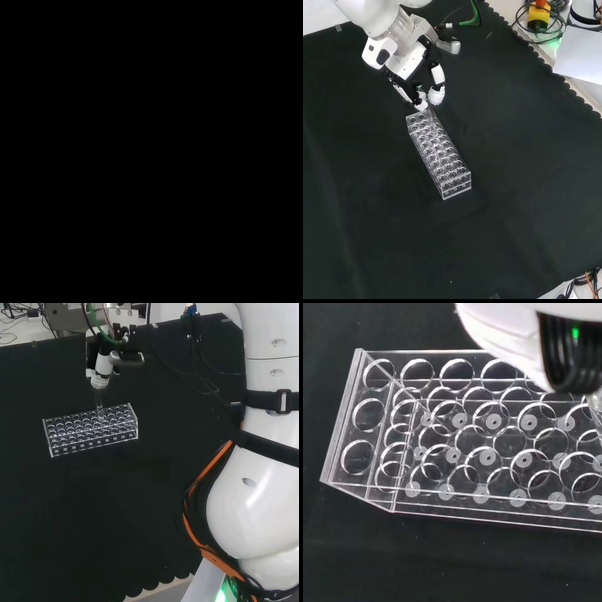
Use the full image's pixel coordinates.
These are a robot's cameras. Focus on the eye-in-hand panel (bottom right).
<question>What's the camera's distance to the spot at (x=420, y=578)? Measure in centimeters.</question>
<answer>31.4 cm.</answer>
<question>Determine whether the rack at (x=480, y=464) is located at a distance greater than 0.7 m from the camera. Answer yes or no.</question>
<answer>No.</answer>
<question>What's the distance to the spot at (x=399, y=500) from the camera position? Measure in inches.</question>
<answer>13.0 in.</answer>
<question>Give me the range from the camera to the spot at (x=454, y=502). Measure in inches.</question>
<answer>12.5 in.</answer>
